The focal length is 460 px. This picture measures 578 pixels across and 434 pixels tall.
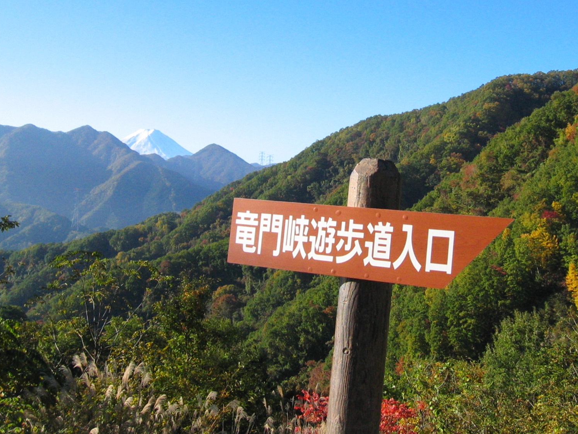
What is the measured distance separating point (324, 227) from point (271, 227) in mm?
272

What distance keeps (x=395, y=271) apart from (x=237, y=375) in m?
7.84

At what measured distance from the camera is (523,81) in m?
67.2

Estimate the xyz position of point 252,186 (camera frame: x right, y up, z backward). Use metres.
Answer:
(-5.88, 5.09, -75.65)

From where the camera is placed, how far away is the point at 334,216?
1.89 m

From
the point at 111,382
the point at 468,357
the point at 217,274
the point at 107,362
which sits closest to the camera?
the point at 111,382

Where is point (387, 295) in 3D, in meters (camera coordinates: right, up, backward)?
(0.41, -0.32, -1.85)

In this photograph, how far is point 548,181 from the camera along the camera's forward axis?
2906cm

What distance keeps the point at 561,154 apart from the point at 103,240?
58.0 m

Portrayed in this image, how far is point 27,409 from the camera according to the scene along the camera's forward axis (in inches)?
102

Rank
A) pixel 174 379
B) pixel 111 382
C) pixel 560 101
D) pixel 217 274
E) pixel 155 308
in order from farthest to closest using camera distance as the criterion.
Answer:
pixel 217 274, pixel 560 101, pixel 155 308, pixel 174 379, pixel 111 382

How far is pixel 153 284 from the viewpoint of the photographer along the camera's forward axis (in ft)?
104

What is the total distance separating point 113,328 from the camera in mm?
7674

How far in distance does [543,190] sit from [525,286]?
6499 millimetres

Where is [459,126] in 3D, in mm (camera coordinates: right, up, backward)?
(21291, 11296, -55788)

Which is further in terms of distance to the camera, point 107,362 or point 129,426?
point 107,362

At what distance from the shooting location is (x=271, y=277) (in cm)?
5333

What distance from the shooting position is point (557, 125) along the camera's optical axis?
4078cm

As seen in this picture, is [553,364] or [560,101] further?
[560,101]

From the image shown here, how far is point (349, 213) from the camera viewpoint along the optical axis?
186 centimetres

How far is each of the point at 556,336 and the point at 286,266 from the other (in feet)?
65.1

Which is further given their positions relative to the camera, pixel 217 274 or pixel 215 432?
pixel 217 274

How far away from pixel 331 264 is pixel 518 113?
225ft
